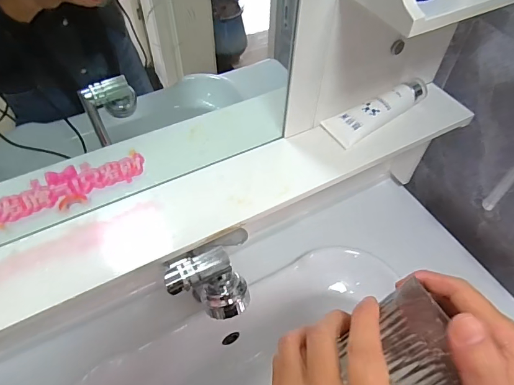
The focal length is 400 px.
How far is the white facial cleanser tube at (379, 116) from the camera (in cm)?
57.6
